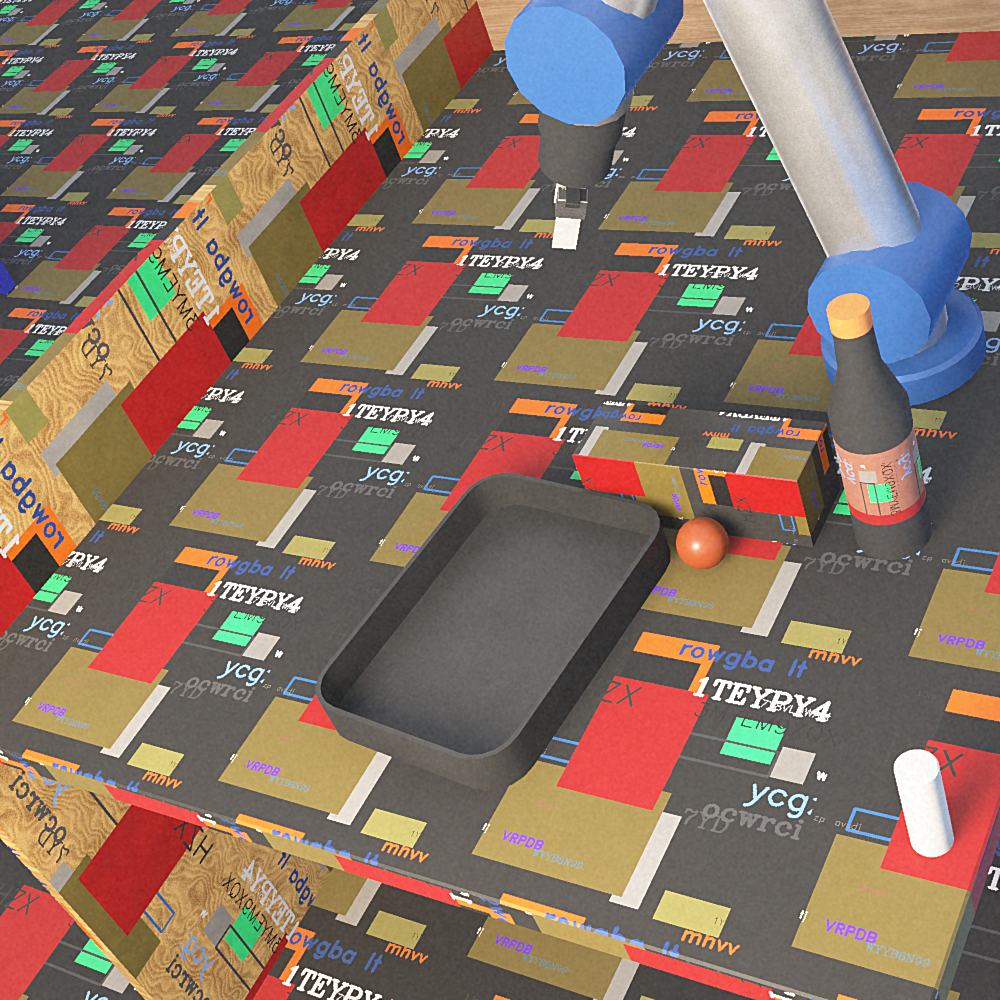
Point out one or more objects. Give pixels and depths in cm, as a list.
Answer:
- box (714, 468): 125.4 cm
- tray (495, 628): 130.5 cm

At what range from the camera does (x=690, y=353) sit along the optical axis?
1.495m

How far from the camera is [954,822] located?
41.13 inches

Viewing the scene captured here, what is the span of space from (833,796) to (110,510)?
840 millimetres

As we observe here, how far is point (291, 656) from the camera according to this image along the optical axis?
1362 millimetres

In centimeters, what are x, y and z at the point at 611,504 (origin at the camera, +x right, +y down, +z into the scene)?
(9.5, 0.4, 132.7)

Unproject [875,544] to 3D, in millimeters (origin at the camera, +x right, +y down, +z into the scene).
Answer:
(295, 35, 1223)

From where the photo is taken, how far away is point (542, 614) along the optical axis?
1.300 metres

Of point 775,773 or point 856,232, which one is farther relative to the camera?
point 856,232

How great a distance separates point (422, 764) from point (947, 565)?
1.431ft

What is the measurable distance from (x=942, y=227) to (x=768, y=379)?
21.3cm

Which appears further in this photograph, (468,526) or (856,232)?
(468,526)

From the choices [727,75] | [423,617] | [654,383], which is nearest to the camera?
[423,617]

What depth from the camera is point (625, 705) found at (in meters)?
1.206

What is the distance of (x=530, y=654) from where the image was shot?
1.271 metres

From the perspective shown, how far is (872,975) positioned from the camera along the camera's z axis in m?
0.985

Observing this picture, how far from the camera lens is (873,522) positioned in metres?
1.205

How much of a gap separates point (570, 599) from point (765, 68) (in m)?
0.452
